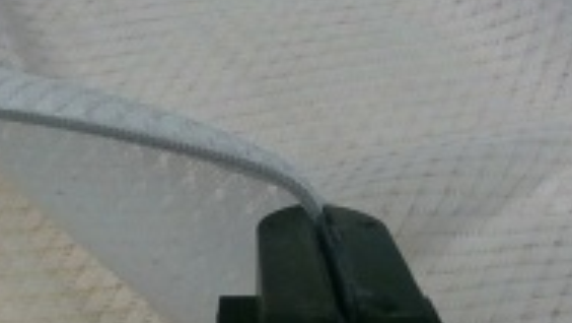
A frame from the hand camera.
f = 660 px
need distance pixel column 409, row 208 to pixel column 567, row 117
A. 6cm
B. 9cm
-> A
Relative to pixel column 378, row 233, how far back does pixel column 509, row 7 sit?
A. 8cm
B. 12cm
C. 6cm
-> B
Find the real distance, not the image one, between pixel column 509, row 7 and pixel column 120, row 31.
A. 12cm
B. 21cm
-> A
